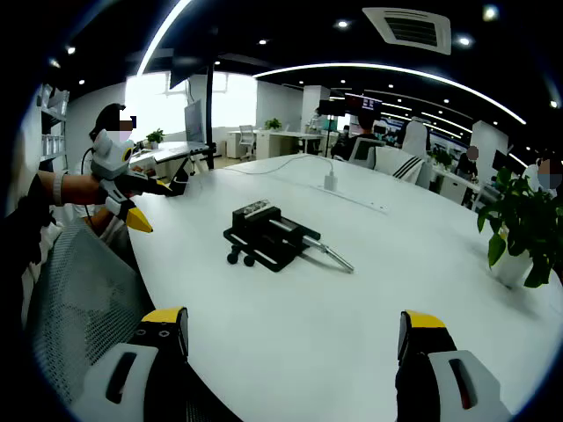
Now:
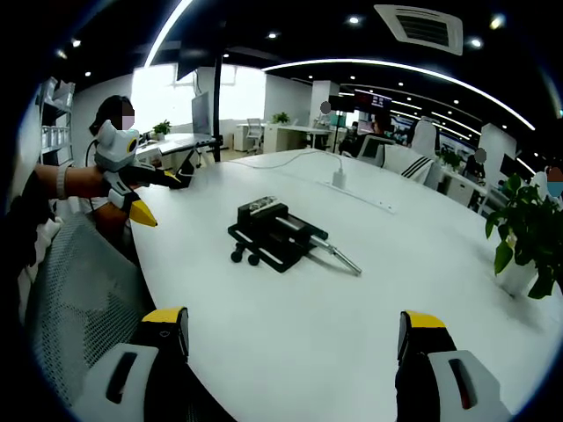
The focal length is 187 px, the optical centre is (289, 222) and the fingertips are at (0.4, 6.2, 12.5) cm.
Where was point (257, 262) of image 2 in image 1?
[253, 263]
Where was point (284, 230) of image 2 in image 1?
[277, 232]
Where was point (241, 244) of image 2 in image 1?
[236, 247]
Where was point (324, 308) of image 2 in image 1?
[319, 304]
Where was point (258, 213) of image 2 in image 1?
[252, 216]
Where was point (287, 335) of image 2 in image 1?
[283, 331]
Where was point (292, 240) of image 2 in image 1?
[285, 241]
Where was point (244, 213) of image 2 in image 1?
[238, 217]
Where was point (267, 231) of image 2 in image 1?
[261, 233]
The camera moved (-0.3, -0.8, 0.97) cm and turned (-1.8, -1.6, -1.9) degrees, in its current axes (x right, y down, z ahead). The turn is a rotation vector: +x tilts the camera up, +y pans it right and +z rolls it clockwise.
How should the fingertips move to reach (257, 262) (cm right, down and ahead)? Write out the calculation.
Same point in image 1: (253, 263)
Lens distortion: small
Corrected for the turn = (253, 263) rotated by (1.8, 1.6, 1.9) degrees = (257, 256)
Shift in y = 256 - 262 = -6 px, too small to triangulate
Depth ~ 28.5 cm
Right of the camera ~ -5.0 cm
Down from the camera ~ 6.2 cm
From the fingertips = (right, down, depth) - fingertips = (-5.0, 6.2, 28.5) - (0.4, 6.2, 12.5) = (-5.4, 0.0, 16.0) cm
Would closing now pinch that exact spot? no
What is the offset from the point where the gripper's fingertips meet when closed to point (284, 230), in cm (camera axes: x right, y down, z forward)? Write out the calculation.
Same point in image 1: (277, 232)
Lens distortion: small
Corrected for the turn = (277, 232) rotated by (1.8, 1.6, 1.9) degrees = (282, 226)
Shift in y = 226 - 230 = -4 px, too small to triangulate
Depth ~ 32.8 cm
Right of the camera = (x - centre x) * depth / focal length = (284 - 289) * 32.8 / 187 = -0.9 cm
Down from the camera = (y - centre y) * depth / focal length = (230 - 222) * 32.8 / 187 = 1.4 cm
From the fingertips = (right, down, depth) - fingertips = (-0.9, 1.4, 32.8) - (0.4, 6.2, 12.5) = (-1.3, -4.8, 20.3) cm
Would closing now pinch that exact spot? no
